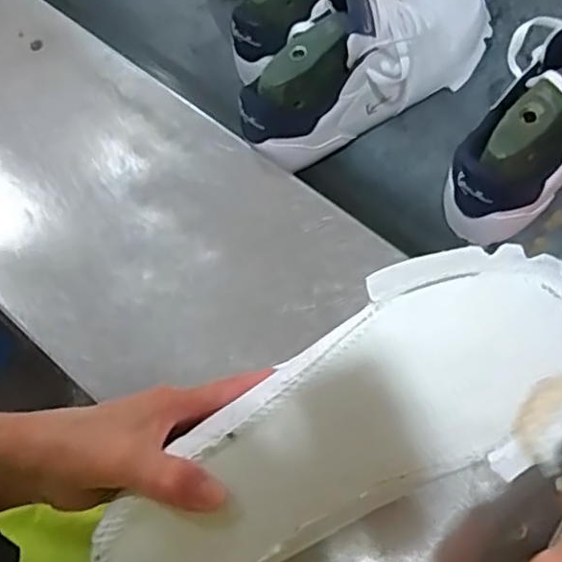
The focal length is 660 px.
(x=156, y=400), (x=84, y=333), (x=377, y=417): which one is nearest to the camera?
(x=377, y=417)

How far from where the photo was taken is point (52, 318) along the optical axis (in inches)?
21.69

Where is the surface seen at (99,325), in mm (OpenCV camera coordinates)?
(-147, 35, 548)

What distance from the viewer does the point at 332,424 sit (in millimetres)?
348

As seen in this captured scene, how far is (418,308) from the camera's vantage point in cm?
35.1

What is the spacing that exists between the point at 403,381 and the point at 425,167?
0.32 metres

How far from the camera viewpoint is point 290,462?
1.143ft

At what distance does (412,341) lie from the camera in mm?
348

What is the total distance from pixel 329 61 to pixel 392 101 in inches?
3.39

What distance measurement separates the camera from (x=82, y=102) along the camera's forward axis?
2.031 ft

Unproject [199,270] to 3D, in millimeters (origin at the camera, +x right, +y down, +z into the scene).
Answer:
(-66, -9, 550)

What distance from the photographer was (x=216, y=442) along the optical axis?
35.1cm

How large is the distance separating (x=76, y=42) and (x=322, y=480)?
0.50m

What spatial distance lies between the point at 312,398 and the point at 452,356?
0.08m

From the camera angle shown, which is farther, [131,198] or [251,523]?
[131,198]

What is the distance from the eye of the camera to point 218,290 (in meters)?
0.54

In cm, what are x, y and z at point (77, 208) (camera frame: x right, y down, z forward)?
(-17.7, -6.4, 58.2)

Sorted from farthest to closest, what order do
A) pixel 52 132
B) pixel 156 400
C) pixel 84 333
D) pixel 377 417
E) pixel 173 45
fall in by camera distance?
pixel 173 45, pixel 52 132, pixel 84 333, pixel 156 400, pixel 377 417

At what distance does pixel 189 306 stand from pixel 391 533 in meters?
0.23

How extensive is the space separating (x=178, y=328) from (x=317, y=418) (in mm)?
220

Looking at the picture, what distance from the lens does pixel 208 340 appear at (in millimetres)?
533

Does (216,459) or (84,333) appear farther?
(84,333)

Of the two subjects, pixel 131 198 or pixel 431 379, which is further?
pixel 131 198
